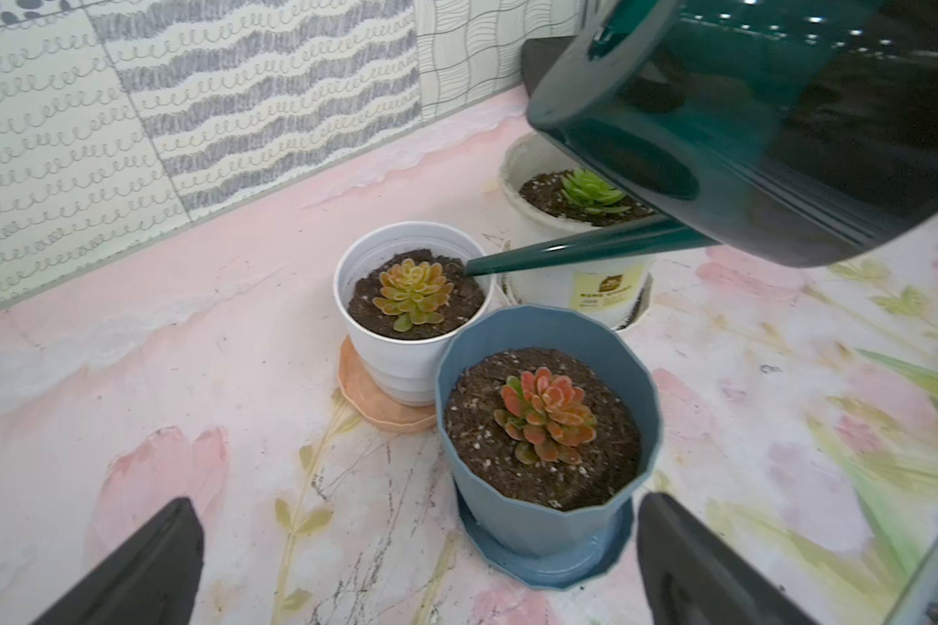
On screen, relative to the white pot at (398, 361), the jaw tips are lower.
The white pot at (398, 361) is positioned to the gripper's left.
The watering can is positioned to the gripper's right.
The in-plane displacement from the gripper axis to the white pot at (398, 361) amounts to 1.6 cm to the left and 13.0 cm down.
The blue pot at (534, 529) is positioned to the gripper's right.
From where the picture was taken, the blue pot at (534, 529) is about 26.0 cm away.
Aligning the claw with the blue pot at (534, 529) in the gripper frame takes 6.5 cm to the right and 15.6 cm down.
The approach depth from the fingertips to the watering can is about 11.9 cm.
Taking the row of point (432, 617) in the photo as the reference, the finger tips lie above it.
